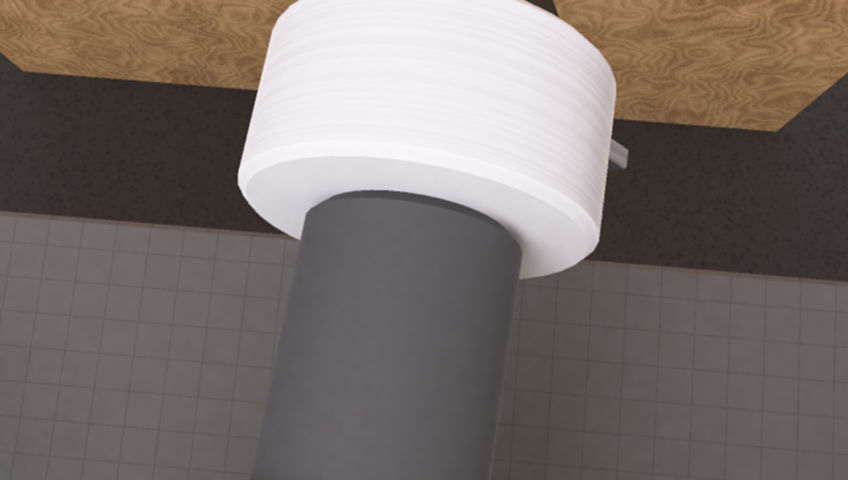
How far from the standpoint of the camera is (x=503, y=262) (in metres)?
0.21

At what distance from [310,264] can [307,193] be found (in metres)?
0.02

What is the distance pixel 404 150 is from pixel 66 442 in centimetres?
21.2

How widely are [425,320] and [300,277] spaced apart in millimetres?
30

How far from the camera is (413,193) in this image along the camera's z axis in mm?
203

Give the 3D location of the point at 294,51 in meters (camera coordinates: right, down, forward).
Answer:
(-0.026, -0.039, 0.206)

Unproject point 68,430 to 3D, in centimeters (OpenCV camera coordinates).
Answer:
(-12.1, 6.5, 34.2)

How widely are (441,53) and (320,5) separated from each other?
3.0cm

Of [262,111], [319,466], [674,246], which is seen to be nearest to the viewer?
[319,466]

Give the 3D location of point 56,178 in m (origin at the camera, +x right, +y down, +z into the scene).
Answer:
(-0.434, -0.073, 1.185)

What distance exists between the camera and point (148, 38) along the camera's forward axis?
1.06 m

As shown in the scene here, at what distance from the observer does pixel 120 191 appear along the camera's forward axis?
3.877 feet

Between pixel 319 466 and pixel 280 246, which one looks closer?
pixel 319 466

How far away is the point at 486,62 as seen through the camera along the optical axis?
7.58 inches

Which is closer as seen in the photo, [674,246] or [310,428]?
[310,428]

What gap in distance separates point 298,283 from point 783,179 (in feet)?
3.51

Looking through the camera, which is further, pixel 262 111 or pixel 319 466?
pixel 262 111

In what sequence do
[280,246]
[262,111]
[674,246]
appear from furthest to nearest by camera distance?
[674,246]
[280,246]
[262,111]

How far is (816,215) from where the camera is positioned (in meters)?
1.17

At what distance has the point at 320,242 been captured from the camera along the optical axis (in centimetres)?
20.4

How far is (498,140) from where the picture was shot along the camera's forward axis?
0.621 ft

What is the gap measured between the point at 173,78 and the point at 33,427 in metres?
0.90

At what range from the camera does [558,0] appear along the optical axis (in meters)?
0.87
